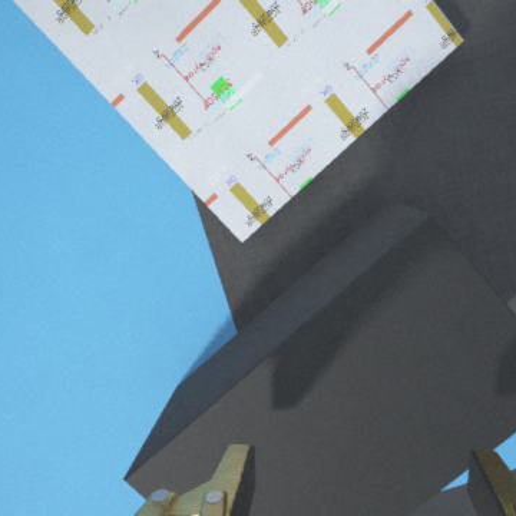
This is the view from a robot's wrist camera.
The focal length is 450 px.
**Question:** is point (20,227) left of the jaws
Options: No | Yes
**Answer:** Yes

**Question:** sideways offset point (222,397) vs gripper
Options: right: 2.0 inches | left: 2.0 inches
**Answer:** left: 2.0 inches

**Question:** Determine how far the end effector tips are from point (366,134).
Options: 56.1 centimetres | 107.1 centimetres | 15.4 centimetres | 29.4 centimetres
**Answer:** 15.4 centimetres

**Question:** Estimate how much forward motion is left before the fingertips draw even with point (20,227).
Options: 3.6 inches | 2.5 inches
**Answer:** 3.6 inches

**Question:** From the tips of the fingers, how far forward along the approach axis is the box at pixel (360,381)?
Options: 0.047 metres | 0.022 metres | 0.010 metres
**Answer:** 0.022 metres

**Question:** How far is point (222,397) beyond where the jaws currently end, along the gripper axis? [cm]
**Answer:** 1.9 centimetres

